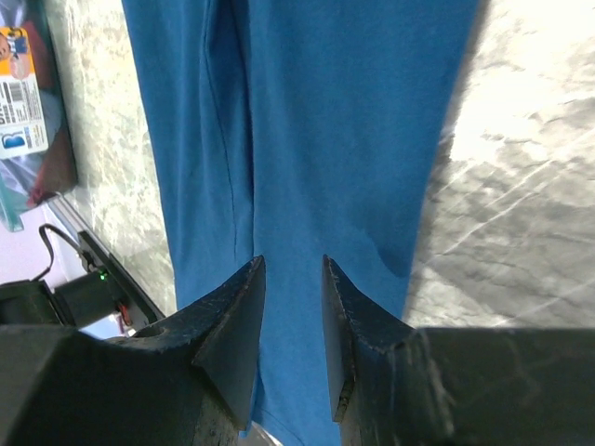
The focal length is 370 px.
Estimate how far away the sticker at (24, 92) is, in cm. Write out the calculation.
Actual size ≈ 12.4 cm
Opposite edges: (24, 29), (24, 154)
Apparent size = 154 − 29 = 125 px
Distance from the camera = focal length × actual size / apparent size = 370 × 12.4 / 125 = 36.7 cm
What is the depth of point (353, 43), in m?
0.138
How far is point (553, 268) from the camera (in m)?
0.121
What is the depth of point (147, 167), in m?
0.309
